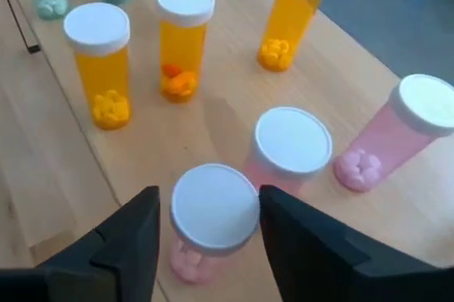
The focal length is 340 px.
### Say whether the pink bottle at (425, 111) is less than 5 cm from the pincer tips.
no

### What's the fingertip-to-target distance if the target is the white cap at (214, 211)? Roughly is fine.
approx. 1 cm

